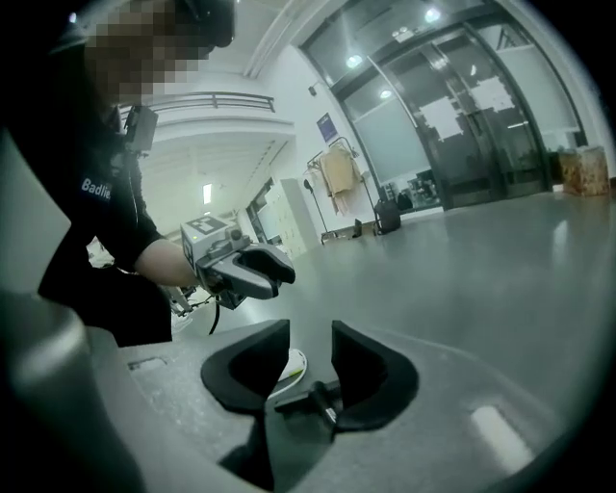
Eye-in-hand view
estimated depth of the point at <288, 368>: 0.43 metres
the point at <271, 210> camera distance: 3.67 metres
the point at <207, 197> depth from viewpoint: 3.56 metres
